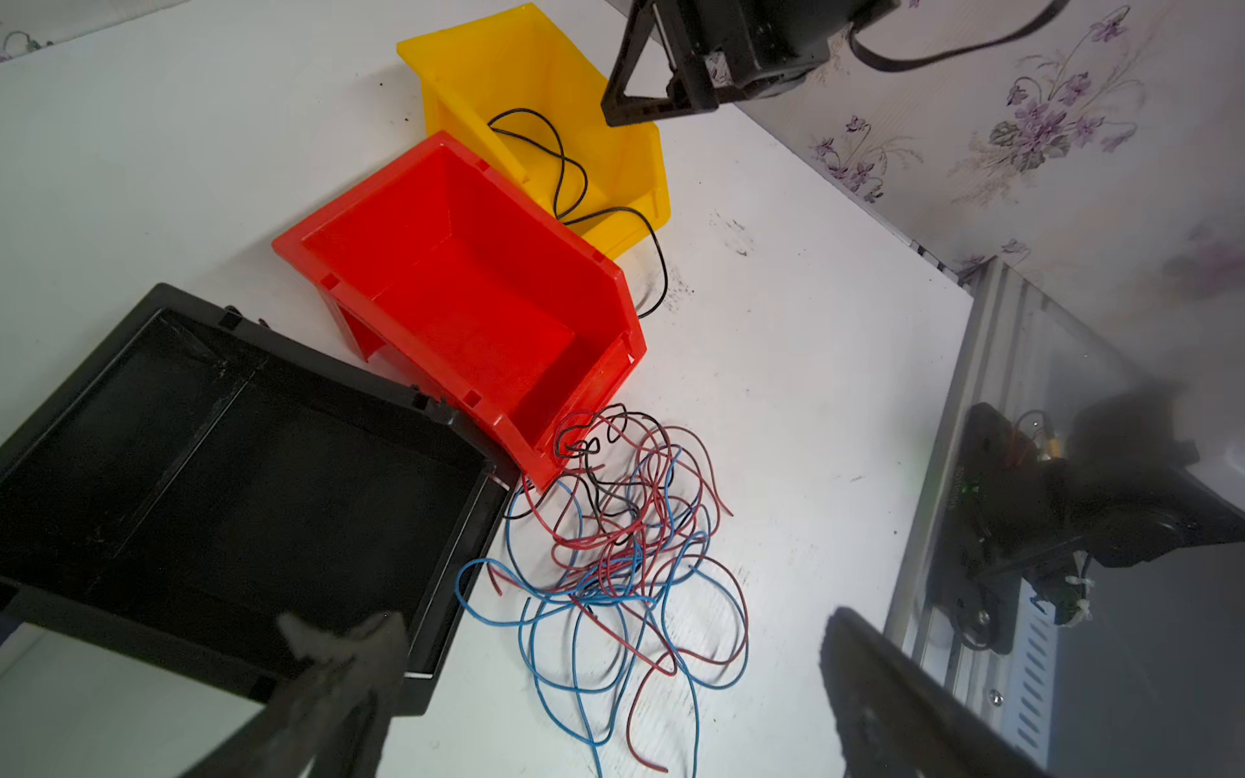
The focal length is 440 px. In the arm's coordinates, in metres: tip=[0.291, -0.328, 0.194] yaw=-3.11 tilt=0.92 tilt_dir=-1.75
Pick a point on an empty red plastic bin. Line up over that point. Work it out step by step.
Empty red plastic bin: at (472, 323)
Going straight down, the gripper lands at: (530, 608)
Gap right in the image: about -0.055 m
Gap up in the image: about 0.170 m
Image right, in the arm's axes = (cos(yaw), sin(yaw)) = (cos(-3.11), sin(-3.11)) = (-1.000, -0.032)
Image up, in the arm's axes = (-sin(yaw), cos(yaw)) = (0.032, -1.000)
Move = gap right * image right + gap up * image up = -0.055 * (-1.000, -0.032) + 0.170 * (0.032, -1.000) = (0.060, -0.168) m
New position = tip + move = (0.291, -0.328) + (0.060, -0.168) = (0.351, -0.496) m
Distance to move = sqrt(0.060^2 + (-0.168)^2) = 0.178 m
Already lined up (within 0.02 m)? 0.178 >= 0.02, so no
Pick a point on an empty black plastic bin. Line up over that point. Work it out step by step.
Empty black plastic bin: at (201, 458)
Going straight down, the gripper lands at: (530, 608)
Gap right in the image: about -0.182 m
Gap up in the image: about 0.070 m
Image right, in the arm's axes = (cos(yaw), sin(yaw)) = (cos(-3.11), sin(-3.11)) = (-1.000, -0.032)
Image up, in the arm's axes = (-sin(yaw), cos(yaw)) = (0.032, -1.000)
Move = gap right * image right + gap up * image up = -0.182 * (-1.000, -0.032) + 0.070 * (0.032, -1.000) = (0.184, -0.064) m
New position = tip + move = (0.291, -0.328) + (0.184, -0.064) = (0.475, -0.392) m
Distance to move = sqrt(0.184^2 + (-0.064)^2) = 0.195 m
Already lined up (within 0.02 m)? 0.195 >= 0.02, so no
